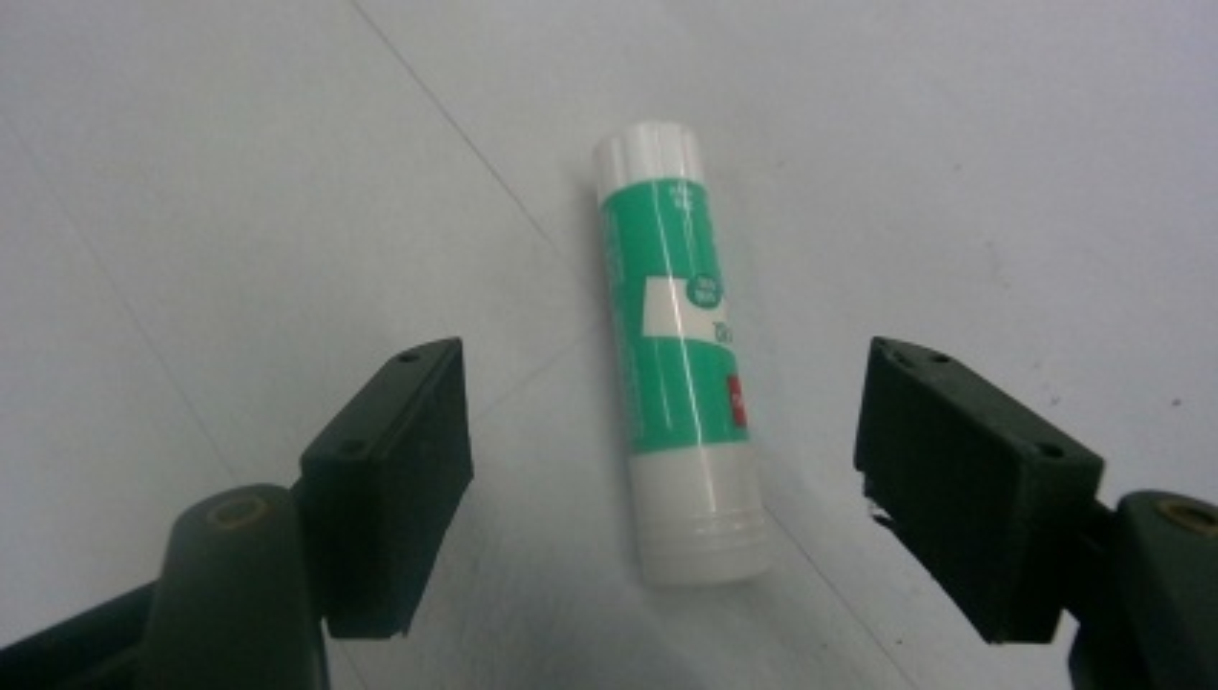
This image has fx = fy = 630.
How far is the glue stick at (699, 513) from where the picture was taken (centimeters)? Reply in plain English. Along the camera's viewing axis, the glue stick at (699, 513) is 11.7 centimeters out.
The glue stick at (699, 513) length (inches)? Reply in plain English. The physical length of the glue stick at (699, 513) comes to roughly 3.7 inches.
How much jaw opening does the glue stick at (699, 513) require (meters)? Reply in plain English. The breadth of the glue stick at (699, 513) is about 0.023 meters.
